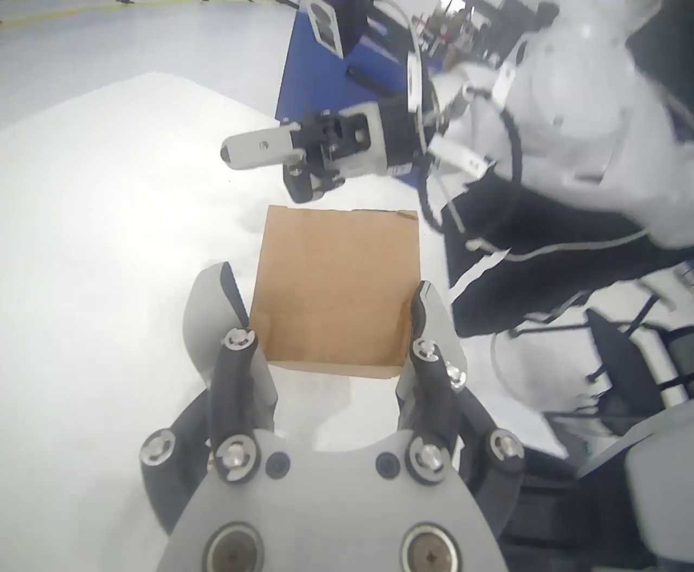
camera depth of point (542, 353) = 147.7 cm
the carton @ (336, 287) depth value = 12.6 cm
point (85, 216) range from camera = 23.7 cm
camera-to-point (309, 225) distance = 13.6 cm
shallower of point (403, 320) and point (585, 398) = Point (403, 320)
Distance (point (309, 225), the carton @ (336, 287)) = 3.7 cm
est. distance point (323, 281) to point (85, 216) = 26.9 cm
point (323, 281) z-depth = 12.7 cm
